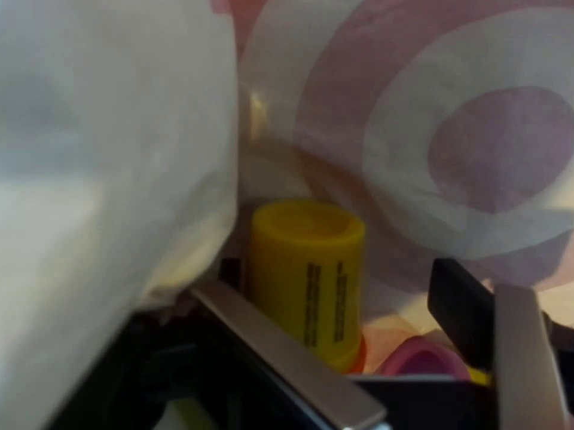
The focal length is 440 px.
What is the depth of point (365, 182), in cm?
15.5
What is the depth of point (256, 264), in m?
0.131
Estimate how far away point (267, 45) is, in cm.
13.6
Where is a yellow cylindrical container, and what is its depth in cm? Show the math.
Location: (307, 235)
Opposite edges: (248, 283), (360, 286)
Apparent size = sqrt((360 - 248)^2 + (286 - 283)^2) = 112 px
True size: about 3.4 cm
Distance from the camera = focal length * true size / apparent size = 440 * 3.4 / 112 = 13.4 cm
